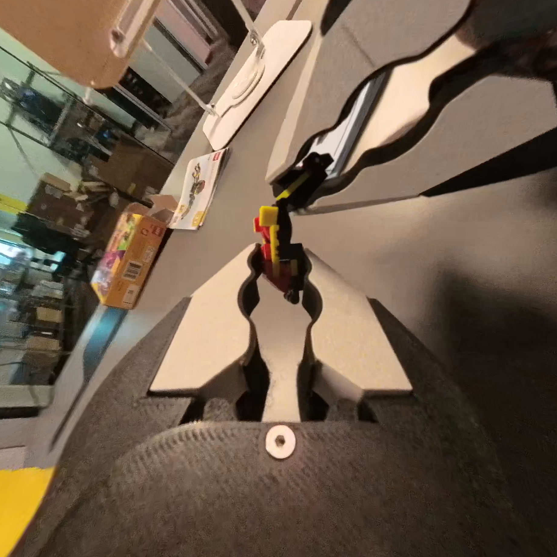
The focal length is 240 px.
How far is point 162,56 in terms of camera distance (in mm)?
3319

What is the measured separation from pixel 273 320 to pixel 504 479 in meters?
0.158

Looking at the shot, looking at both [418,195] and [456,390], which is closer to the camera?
[456,390]

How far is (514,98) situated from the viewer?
69 mm

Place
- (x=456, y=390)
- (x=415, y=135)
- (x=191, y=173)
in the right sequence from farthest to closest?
1. (x=191, y=173)
2. (x=415, y=135)
3. (x=456, y=390)

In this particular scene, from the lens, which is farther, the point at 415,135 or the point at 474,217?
the point at 474,217

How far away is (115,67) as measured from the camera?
0.322 m

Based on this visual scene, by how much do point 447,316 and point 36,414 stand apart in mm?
900

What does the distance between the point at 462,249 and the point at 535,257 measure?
0.097ft

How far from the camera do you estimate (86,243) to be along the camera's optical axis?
11.159 ft

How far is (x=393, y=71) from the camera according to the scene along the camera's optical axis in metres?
0.216

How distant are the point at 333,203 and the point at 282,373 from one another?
0.135 m

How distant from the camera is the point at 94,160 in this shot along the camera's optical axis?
3131mm

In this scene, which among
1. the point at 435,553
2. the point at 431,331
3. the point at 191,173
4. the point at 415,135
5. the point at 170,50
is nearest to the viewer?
the point at 435,553

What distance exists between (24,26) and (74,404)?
21.99 inches

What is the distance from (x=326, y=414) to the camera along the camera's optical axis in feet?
0.520

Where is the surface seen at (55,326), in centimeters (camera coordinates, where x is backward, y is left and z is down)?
(-332.9, 296.1, 63.4)

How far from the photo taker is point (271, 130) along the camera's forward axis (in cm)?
32.2

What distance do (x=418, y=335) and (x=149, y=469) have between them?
0.455 ft

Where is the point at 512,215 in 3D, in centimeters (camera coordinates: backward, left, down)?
(-12.7, -12.6, -3.4)

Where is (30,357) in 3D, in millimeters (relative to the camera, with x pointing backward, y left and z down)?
(-2781, 2735, 876)

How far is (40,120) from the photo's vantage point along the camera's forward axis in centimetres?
444.4

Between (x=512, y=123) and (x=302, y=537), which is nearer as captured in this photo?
(x=302, y=537)
